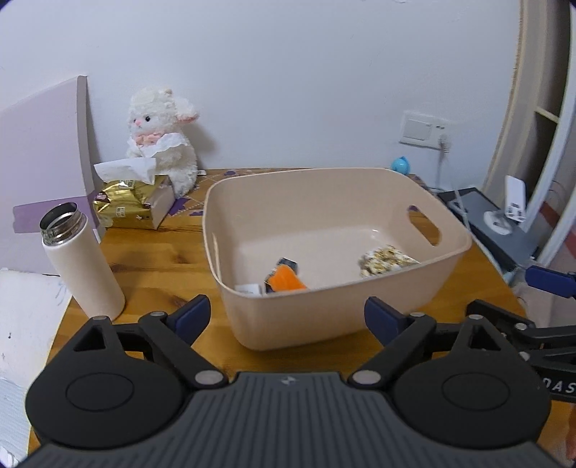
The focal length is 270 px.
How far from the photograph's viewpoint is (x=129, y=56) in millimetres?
421

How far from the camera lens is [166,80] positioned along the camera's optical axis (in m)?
0.479

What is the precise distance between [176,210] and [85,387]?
0.484 m

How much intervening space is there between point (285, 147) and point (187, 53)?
12.88 inches

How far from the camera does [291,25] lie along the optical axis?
43.8cm

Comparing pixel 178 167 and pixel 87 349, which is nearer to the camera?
pixel 87 349

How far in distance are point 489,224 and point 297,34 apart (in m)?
0.669

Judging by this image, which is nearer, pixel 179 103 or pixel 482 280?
pixel 482 280

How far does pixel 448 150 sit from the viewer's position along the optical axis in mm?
645

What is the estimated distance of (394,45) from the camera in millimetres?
472

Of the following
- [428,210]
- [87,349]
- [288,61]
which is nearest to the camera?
[87,349]

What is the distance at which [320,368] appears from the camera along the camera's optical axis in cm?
26.9

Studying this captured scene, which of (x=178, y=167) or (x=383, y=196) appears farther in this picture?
(x=178, y=167)

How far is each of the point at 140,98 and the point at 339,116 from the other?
1.447 ft

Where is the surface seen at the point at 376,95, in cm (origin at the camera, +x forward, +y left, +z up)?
(55.4, -20.5, 33.2)

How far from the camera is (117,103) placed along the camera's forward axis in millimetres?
487

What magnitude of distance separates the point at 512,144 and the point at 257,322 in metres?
0.948

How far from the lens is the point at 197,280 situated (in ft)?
1.177

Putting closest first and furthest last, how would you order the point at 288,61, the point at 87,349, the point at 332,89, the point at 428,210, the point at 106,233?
the point at 87,349
the point at 428,210
the point at 106,233
the point at 288,61
the point at 332,89

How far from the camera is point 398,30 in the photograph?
447 millimetres

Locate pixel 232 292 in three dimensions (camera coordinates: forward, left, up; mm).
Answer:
(199, 44, -44)

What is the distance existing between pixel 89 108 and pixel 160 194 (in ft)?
1.173

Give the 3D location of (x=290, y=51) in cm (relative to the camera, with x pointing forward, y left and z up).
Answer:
(47.7, -0.2, 39.2)
